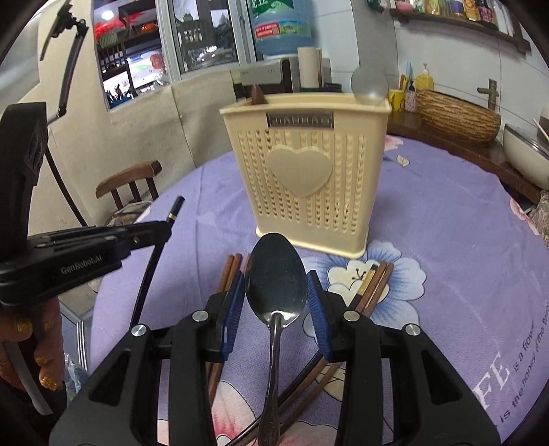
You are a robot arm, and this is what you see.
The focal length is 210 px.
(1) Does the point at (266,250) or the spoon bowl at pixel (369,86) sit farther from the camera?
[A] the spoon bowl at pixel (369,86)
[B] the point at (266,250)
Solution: [A] the spoon bowl at pixel (369,86)
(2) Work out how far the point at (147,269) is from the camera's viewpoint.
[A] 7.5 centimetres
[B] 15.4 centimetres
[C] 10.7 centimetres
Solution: [B] 15.4 centimetres
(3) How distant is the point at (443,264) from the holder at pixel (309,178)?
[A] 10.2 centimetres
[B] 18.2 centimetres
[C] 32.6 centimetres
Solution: [B] 18.2 centimetres
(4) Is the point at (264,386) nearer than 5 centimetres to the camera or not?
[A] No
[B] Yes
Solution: [A] No
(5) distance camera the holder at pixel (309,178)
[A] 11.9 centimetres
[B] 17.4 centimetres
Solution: [B] 17.4 centimetres
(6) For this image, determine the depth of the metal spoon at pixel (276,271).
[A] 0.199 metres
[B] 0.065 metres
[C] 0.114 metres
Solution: [C] 0.114 metres
